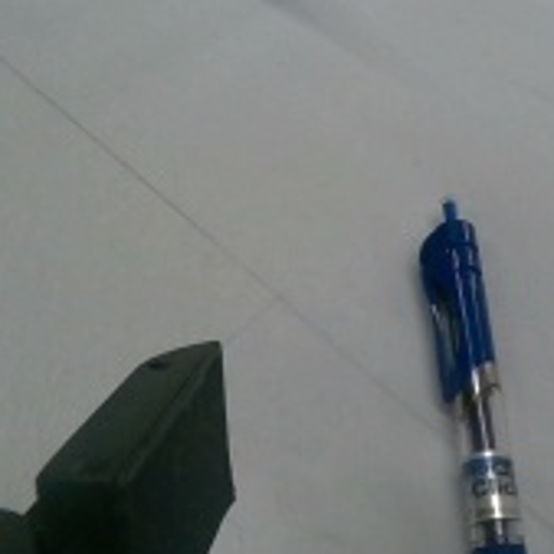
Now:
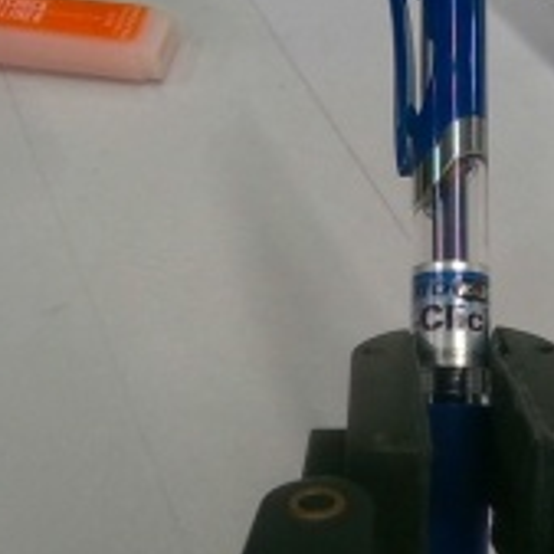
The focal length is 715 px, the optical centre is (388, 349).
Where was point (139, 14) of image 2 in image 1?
out of view
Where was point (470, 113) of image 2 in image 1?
moved
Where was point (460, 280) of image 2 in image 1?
moved
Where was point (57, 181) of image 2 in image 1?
out of view
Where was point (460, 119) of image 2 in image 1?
moved
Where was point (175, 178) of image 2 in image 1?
out of view
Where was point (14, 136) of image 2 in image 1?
out of view
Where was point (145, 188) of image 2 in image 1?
out of view
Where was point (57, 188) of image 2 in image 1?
out of view
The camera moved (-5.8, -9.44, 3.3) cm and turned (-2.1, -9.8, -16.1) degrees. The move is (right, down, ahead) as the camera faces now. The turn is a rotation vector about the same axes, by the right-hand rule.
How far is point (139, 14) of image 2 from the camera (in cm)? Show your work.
Same point in image 1: out of view, so can't triangulate
Depth ≈ 24.0 cm
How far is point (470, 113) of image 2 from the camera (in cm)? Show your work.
Same point in image 1: it moved, so can't triangulate
Depth ≈ 9.1 cm
